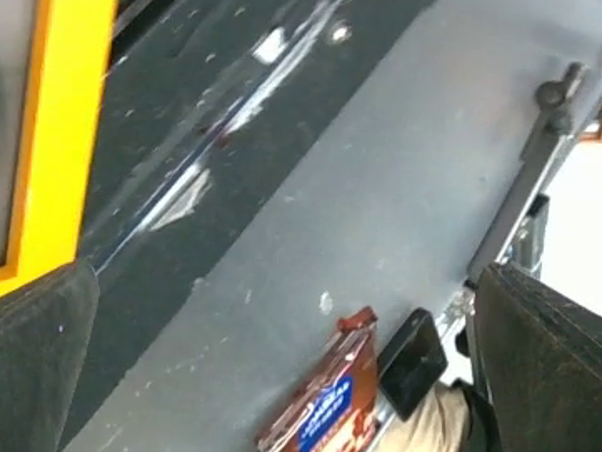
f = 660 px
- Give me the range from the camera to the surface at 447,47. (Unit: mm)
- 412 mm
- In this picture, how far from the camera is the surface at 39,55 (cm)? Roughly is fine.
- 19 cm
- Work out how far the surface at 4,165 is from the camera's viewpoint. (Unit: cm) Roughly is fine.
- 21 cm
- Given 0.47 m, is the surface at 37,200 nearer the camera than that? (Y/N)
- Y
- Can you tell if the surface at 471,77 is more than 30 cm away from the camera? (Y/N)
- Y
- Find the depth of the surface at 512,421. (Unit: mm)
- 122 mm
